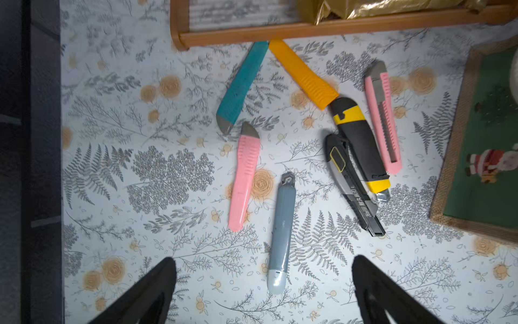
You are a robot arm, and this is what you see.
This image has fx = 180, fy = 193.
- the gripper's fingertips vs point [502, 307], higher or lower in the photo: higher
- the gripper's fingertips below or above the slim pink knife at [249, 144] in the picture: below
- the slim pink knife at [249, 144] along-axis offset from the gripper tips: 0.20 metres
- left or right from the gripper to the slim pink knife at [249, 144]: left
